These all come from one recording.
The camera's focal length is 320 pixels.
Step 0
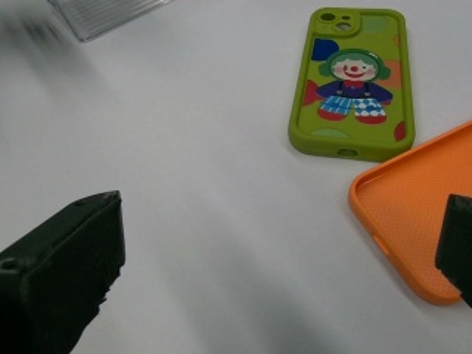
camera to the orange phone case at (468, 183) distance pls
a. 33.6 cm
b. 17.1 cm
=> b. 17.1 cm
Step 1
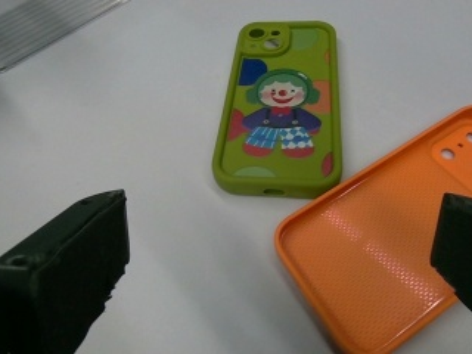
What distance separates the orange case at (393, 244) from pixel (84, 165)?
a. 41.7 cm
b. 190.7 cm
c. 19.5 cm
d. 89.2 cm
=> c. 19.5 cm
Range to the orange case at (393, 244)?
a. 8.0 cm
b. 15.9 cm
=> b. 15.9 cm
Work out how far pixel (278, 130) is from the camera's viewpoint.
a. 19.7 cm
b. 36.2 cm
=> a. 19.7 cm
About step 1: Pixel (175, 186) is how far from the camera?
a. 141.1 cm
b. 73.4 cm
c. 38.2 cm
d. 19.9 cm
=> d. 19.9 cm
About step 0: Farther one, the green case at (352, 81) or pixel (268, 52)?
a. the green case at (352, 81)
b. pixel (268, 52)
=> b. pixel (268, 52)
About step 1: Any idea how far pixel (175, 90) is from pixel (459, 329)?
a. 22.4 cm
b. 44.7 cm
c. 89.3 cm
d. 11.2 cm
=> a. 22.4 cm
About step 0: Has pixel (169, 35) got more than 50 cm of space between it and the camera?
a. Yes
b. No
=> b. No
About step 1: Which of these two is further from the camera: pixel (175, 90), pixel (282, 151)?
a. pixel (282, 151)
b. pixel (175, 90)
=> b. pixel (175, 90)
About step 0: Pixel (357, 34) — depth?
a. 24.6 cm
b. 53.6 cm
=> a. 24.6 cm
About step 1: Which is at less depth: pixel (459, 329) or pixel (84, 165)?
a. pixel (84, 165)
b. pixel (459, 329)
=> b. pixel (459, 329)
